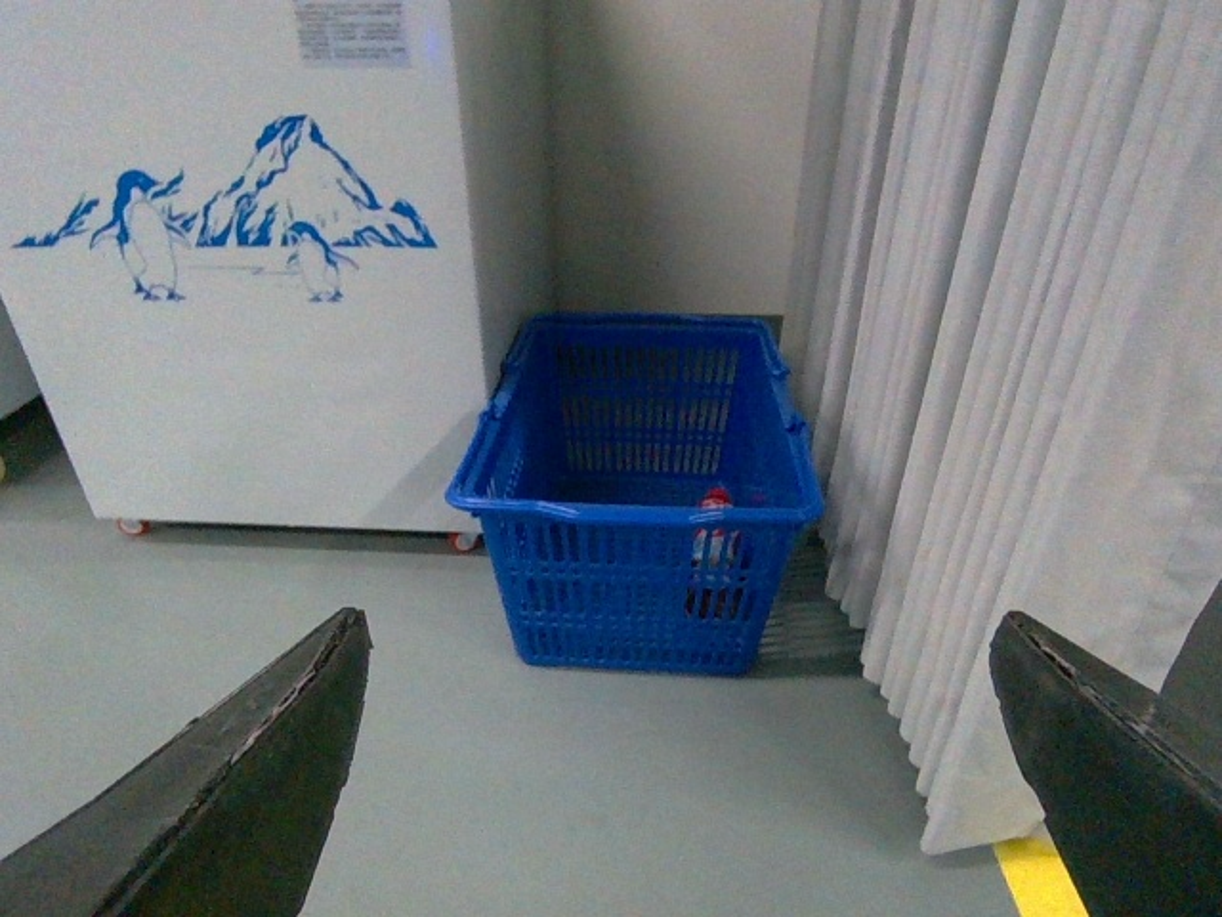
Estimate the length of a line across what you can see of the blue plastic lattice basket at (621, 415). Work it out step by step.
Physical size ≈ 32.2 cm
Edge pixels: (453, 482), (821, 500)
Size in the image = √((821 - 453)² + (500 - 482)²) = 368 px
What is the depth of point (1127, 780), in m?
0.077
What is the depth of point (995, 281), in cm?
50.1
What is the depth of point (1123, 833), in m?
0.079
